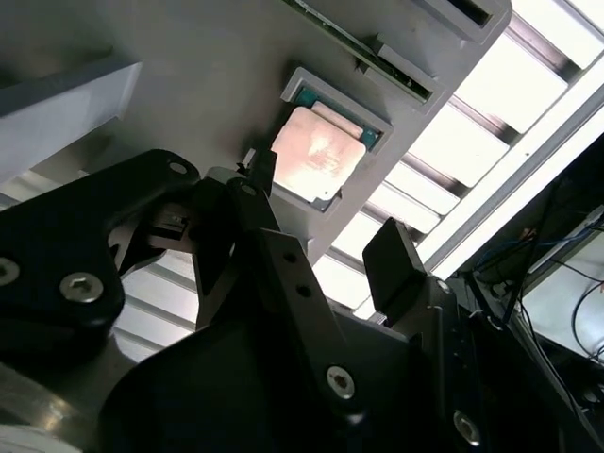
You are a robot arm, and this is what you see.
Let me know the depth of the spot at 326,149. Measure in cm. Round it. Approx. 19 cm.
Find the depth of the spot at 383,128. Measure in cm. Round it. Approx. 19 cm.
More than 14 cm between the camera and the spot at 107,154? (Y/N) Y.
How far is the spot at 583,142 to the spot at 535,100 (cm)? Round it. Approx. 4 cm.
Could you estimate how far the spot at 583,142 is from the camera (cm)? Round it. Approx. 21 cm.
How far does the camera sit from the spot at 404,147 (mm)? Approx. 205 mm.
